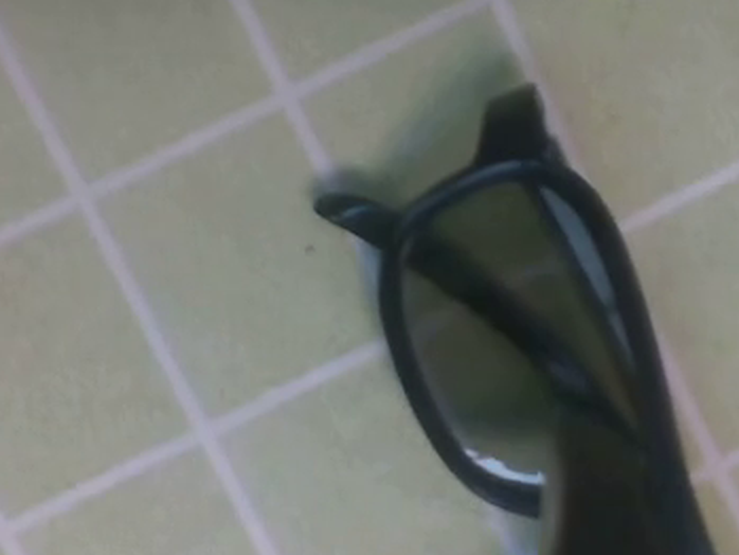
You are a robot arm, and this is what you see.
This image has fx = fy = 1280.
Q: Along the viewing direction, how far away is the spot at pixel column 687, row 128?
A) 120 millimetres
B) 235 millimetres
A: B
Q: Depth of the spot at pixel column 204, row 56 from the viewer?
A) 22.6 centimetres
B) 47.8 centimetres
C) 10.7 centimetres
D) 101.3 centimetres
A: A
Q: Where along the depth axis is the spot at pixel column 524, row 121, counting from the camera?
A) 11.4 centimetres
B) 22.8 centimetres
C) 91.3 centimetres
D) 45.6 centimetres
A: B
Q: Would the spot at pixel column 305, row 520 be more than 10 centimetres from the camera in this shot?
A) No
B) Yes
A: B
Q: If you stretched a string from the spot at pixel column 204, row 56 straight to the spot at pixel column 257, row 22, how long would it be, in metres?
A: 0.011 metres
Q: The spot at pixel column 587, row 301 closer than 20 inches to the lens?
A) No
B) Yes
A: B
